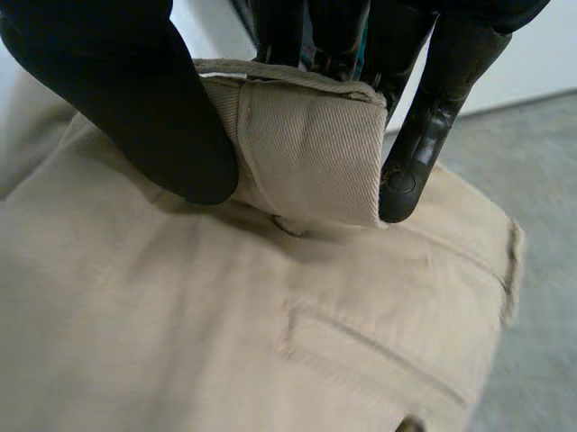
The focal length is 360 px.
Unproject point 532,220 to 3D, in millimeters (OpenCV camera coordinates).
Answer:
(437, 14, 623)

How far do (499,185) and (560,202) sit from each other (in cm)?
10.1

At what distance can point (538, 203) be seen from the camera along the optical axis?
0.634 meters

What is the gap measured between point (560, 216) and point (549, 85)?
1.025ft

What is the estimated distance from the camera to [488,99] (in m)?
0.779

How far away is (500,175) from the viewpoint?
69.9 centimetres

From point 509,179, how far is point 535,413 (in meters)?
0.410

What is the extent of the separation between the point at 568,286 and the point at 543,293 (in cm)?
3.6

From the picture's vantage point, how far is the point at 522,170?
68.5cm

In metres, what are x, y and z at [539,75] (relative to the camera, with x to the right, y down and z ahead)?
(0.529, -0.288, 0.731)

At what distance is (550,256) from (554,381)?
0.196 meters

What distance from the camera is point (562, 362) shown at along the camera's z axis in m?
0.495

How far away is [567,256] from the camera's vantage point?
0.567 meters

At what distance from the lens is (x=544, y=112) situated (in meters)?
0.737

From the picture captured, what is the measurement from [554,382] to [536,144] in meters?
0.451

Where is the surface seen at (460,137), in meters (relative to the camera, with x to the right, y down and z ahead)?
(0.395, -0.172, 0.797)

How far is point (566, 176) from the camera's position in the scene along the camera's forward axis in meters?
0.640

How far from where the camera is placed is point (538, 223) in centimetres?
61.5
